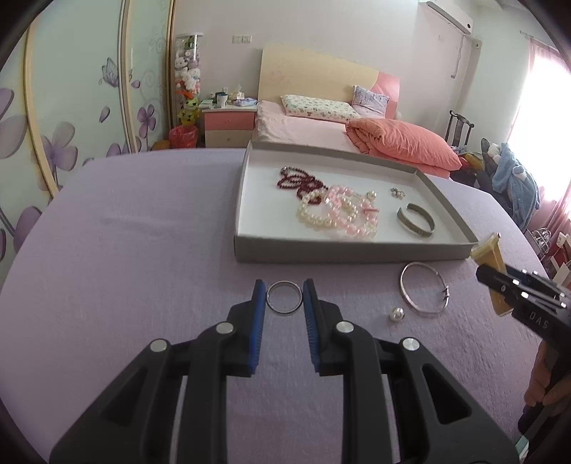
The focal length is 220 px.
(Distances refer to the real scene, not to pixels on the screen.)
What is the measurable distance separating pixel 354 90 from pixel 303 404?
7.656 feet

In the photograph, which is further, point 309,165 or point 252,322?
point 309,165

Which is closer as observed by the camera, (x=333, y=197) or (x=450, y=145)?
(x=333, y=197)

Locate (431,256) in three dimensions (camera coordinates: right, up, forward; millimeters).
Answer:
(178, -28, 221)

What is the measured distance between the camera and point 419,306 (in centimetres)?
18.4

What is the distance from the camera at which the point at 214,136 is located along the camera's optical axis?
1.732 metres

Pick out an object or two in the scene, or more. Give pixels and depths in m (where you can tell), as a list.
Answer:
- pearl earring [397,314]: 0.169 m
- dark red bead string [298,182]
- thin silver bangle [423,293]
- small silver ring [284,302]

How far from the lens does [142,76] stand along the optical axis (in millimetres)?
1024

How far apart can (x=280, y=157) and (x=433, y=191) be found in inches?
10.97

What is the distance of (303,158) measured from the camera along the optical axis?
342mm

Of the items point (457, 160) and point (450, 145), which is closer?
point (457, 160)

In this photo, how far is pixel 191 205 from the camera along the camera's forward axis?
0.247m

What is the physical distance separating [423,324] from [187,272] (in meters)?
0.230

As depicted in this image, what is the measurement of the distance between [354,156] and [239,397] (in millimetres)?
369

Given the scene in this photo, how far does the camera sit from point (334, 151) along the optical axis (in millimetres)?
341

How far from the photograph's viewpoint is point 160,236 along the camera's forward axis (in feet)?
0.680

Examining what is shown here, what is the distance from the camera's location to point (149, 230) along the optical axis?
0.210 metres

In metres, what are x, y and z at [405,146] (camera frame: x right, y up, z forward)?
(0.674, 0.484, 1.023)
